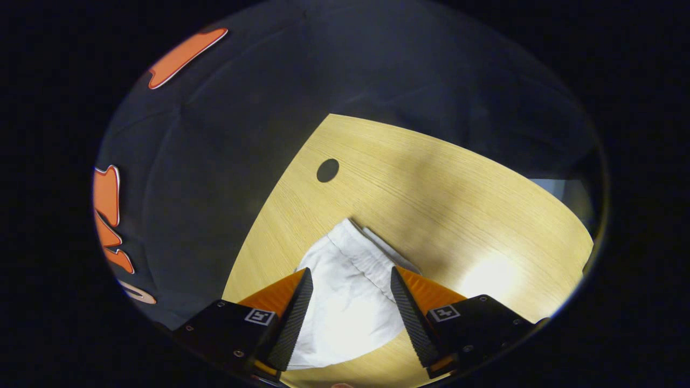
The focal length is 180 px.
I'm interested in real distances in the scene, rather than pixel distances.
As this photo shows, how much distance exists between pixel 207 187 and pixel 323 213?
0.936 feet

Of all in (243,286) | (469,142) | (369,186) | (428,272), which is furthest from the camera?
(469,142)

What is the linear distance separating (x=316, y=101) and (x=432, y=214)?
41.3 cm

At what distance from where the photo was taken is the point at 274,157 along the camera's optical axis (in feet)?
1.37

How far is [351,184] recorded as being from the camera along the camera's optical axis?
318mm

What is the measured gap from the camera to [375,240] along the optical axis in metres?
0.24

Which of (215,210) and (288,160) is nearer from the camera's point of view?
(215,210)

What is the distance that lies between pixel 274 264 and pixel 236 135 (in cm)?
34.3

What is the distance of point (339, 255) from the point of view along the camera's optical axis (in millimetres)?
256

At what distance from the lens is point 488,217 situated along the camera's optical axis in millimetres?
170

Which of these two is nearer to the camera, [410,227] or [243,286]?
[410,227]

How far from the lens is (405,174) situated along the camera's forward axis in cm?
26.6

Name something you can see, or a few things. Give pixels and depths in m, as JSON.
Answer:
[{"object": "table", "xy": [431, 183], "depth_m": 0.235}, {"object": "white trousers", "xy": [350, 291], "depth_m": 0.225}]

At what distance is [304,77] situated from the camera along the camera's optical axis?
0.992ft

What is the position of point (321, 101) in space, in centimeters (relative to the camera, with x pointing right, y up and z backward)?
(-6.8, 29.8, -39.3)

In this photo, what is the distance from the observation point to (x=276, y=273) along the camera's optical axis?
33.2 centimetres

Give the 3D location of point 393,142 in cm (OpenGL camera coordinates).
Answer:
(9.0, 12.1, -30.4)

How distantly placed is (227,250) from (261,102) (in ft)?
1.62
